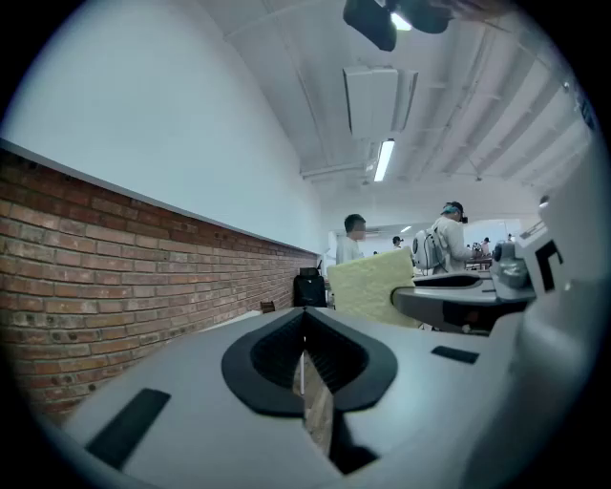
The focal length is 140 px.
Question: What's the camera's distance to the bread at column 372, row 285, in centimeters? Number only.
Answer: 16

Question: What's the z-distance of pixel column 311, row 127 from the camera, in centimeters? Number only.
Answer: 183

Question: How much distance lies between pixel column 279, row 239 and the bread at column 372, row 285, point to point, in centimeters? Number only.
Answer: 139

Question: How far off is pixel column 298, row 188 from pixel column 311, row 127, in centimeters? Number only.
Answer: 98

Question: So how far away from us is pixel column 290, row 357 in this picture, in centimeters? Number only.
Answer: 8

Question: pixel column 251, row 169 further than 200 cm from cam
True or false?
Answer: False.

